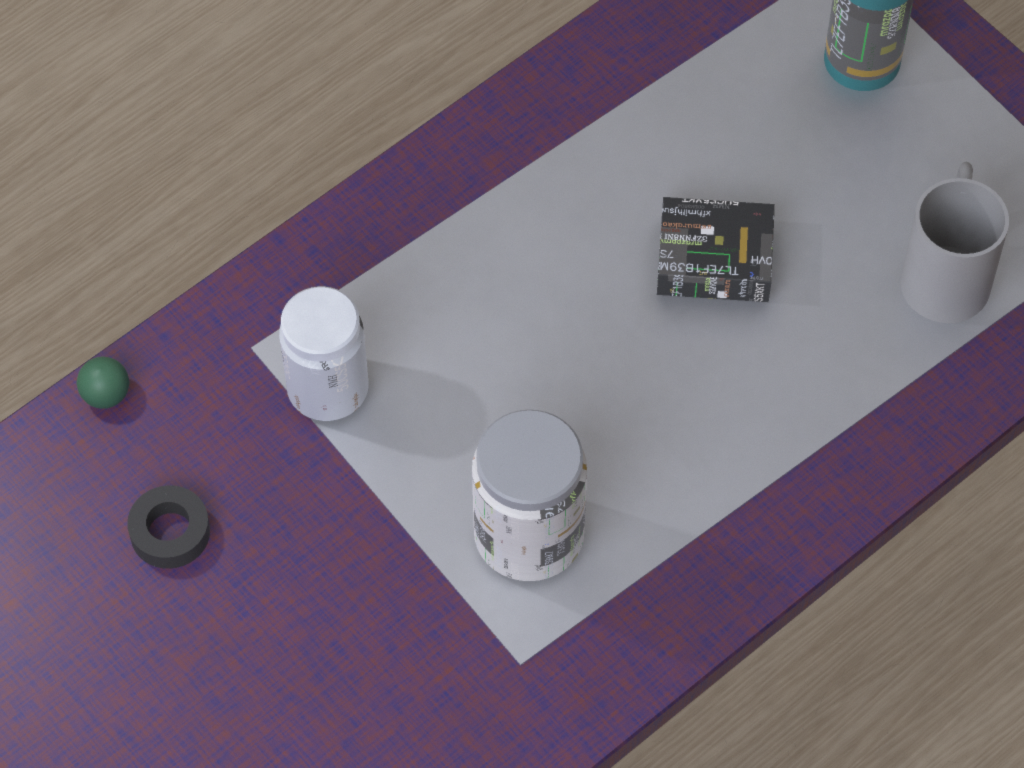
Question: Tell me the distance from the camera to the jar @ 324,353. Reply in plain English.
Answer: 7.0 feet, roughly.

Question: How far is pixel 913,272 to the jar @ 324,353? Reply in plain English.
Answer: Straight line: 1.5 feet.

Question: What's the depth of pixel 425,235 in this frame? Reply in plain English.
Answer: Depth: 7.6 feet.

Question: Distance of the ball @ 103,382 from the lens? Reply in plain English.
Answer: The ball @ 103,382 sits about 7.2 feet away.

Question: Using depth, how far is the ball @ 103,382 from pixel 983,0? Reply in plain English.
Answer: Around 5.4 feet, point to point.

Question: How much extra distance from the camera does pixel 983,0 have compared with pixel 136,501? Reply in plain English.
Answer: Pixel 983,0 sits 4.4 feet further back.

